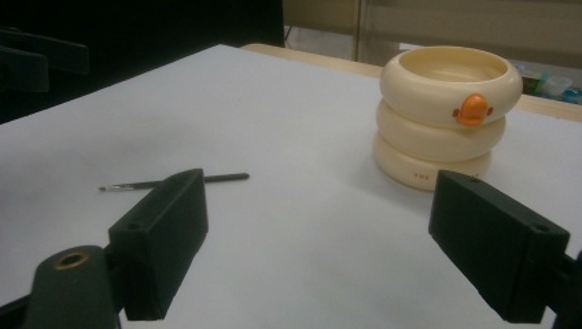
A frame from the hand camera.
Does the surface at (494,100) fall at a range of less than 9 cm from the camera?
Nope.
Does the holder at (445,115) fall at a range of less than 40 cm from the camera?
Yep.
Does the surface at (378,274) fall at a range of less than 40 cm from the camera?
Yep.
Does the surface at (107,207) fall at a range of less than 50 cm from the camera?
Yep.
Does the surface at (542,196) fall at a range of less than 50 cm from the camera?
Yep.
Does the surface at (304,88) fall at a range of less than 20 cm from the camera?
Nope.
